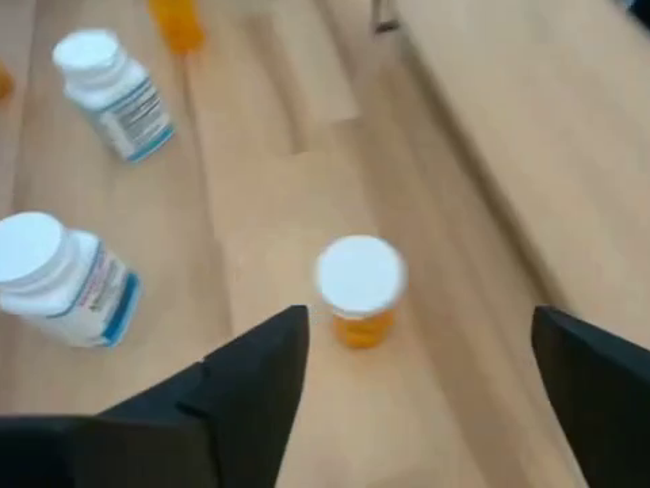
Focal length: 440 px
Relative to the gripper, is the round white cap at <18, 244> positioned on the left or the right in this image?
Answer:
left
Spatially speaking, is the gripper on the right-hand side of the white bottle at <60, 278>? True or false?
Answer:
true
